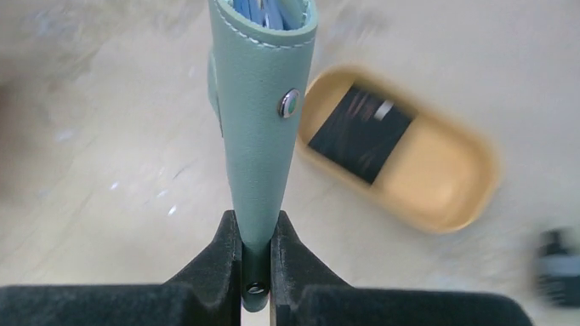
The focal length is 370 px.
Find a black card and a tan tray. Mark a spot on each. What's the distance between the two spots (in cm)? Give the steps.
Black card: at (355, 140), depth ≈ 36.3 cm
Tan tray: at (433, 186), depth ≈ 37.3 cm
Difference in the image plane ≈ 9.3 cm
Depth difference = 37.3 - 36.3 = 1.0 cm
Straight-line distance = √(difference in the image plane² + depth difference²) = √(9.3² + 1.0²) = 9.4 cm
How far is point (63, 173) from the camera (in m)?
0.402
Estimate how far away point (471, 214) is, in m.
0.345
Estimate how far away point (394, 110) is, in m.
0.368
